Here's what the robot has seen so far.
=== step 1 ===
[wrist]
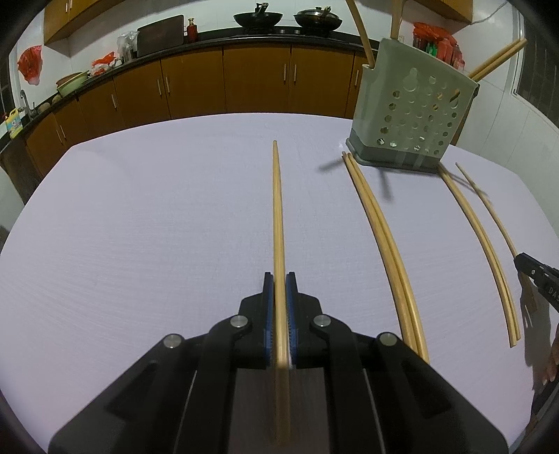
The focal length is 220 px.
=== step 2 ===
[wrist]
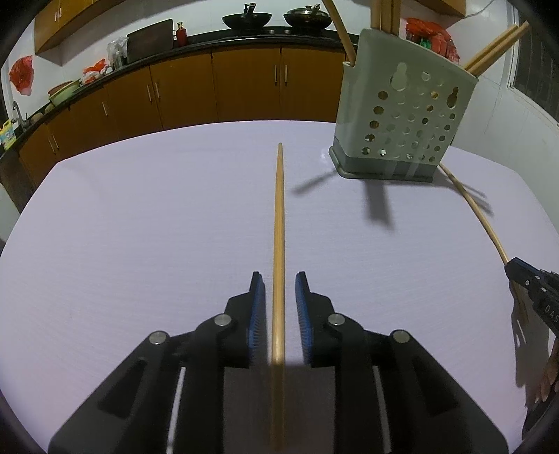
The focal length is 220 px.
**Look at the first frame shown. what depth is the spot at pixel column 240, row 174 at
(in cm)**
20 cm

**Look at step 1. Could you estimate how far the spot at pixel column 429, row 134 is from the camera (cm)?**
18 cm

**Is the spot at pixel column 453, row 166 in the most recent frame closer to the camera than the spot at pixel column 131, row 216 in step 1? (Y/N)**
N

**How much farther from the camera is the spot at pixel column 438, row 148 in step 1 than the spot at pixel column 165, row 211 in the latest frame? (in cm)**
3 cm

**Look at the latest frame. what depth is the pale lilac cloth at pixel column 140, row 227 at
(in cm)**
16 cm

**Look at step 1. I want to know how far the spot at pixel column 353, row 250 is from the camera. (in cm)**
15 cm

